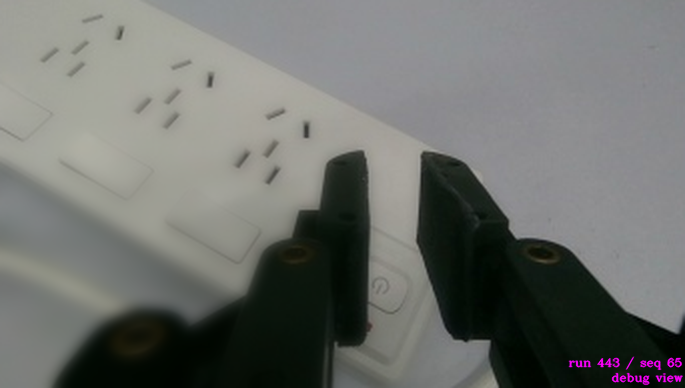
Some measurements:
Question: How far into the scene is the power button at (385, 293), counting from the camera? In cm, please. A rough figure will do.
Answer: 14 centimetres

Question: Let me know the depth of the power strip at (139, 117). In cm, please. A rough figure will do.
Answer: 16 centimetres

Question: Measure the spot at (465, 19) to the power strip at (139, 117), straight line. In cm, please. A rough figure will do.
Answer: 17 centimetres

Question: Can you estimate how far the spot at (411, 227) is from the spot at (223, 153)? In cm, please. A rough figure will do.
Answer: 7 centimetres

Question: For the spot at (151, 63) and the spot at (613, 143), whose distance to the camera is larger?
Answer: the spot at (613, 143)

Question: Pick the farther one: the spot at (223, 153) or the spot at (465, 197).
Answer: the spot at (223, 153)

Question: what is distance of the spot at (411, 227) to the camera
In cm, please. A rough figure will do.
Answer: 15 centimetres

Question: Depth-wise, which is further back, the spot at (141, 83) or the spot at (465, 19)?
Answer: the spot at (465, 19)

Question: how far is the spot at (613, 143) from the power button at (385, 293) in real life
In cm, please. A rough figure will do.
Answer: 15 centimetres

